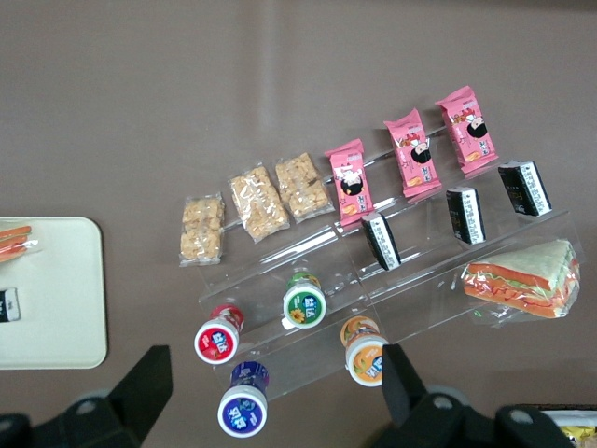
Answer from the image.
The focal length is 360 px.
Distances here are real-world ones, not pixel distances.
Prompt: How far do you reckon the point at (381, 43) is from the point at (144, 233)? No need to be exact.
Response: 0.51 metres

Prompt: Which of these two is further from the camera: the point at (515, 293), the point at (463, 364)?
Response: the point at (463, 364)

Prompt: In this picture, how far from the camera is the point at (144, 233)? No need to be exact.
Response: 0.61 metres

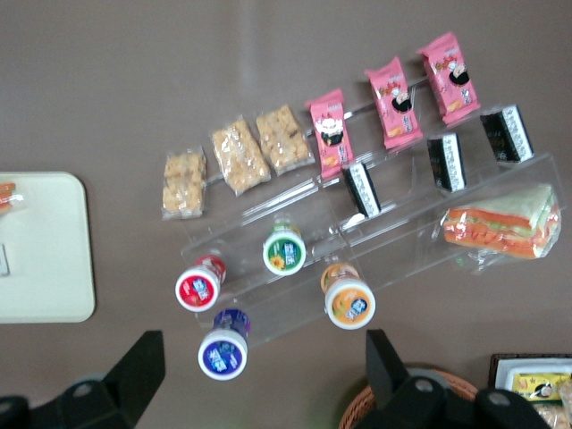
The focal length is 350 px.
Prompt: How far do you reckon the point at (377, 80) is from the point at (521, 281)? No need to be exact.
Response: 0.45 metres

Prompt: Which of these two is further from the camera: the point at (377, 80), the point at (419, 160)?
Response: the point at (419, 160)

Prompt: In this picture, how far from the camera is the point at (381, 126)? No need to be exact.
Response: 0.58 metres

